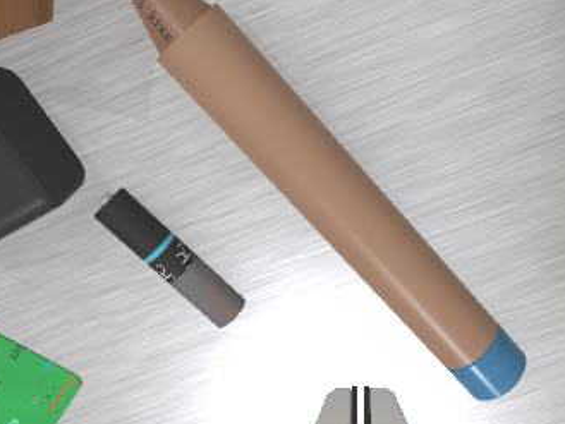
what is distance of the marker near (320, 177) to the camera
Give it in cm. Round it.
17
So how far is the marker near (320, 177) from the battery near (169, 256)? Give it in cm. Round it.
5
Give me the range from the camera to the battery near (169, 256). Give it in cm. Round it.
19
